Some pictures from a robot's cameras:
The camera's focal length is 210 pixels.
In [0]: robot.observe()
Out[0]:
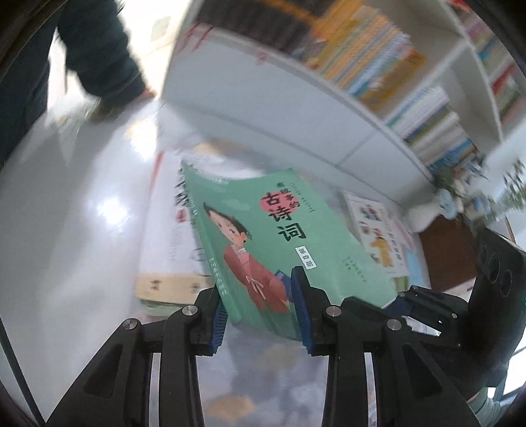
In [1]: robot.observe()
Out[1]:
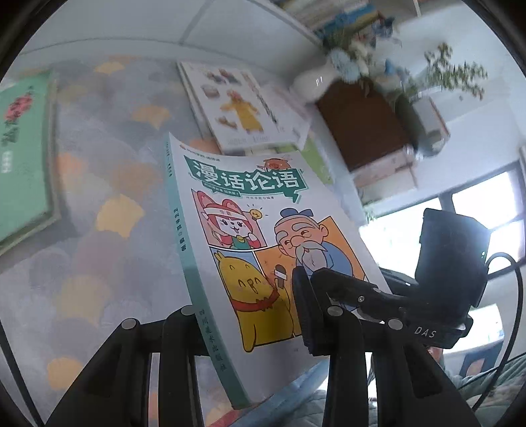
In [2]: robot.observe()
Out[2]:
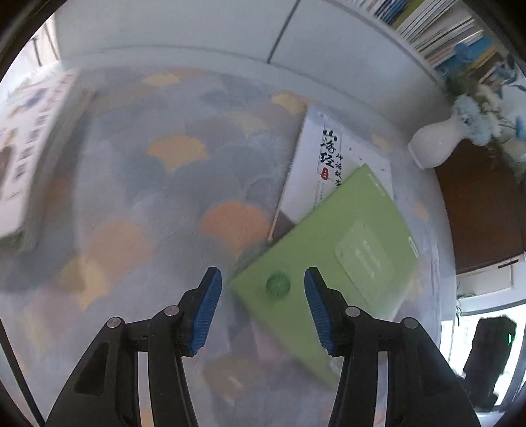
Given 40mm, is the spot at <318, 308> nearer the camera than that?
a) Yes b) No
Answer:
b) No
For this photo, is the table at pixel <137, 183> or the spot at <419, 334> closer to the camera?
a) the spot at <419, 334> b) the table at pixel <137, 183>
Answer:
a) the spot at <419, 334>
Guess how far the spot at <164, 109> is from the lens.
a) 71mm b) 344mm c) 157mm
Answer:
c) 157mm
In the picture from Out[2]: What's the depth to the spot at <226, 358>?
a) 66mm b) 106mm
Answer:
b) 106mm
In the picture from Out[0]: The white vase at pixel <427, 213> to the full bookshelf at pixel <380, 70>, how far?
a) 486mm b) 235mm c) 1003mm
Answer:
a) 486mm
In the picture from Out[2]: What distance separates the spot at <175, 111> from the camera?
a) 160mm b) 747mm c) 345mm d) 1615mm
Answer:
a) 160mm
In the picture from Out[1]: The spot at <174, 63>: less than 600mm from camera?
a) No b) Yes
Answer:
b) Yes
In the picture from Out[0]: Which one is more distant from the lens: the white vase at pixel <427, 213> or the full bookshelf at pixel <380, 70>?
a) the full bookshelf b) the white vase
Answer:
b) the white vase
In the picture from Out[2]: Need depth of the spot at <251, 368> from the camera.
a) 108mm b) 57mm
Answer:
a) 108mm
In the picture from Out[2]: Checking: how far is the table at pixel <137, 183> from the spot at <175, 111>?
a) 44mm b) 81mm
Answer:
b) 81mm
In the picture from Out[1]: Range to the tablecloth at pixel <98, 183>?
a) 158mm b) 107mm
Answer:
a) 158mm
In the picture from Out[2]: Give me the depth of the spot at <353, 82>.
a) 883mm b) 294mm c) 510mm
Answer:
b) 294mm
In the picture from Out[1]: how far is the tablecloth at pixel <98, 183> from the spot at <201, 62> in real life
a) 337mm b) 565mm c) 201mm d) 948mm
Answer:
a) 337mm
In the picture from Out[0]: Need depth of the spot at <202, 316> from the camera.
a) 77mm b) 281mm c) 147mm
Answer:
a) 77mm
